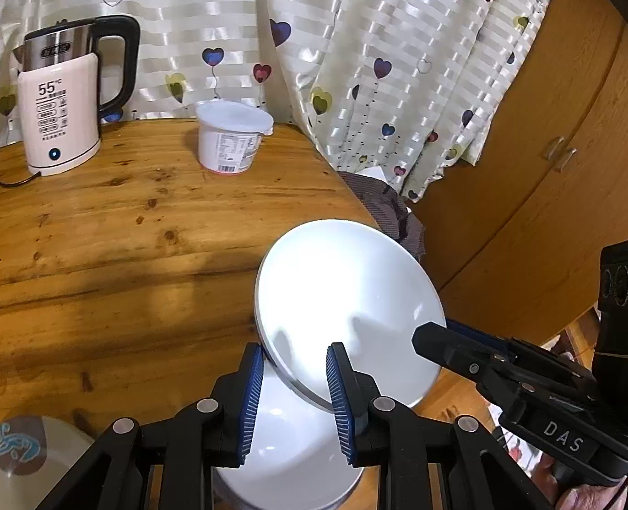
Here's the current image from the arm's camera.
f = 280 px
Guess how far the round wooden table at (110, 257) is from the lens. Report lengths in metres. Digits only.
0.245
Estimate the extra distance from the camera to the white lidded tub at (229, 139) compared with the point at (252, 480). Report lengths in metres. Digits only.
0.216
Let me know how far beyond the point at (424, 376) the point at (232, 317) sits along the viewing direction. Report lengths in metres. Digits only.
0.122
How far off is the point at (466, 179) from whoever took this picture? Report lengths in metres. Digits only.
0.882
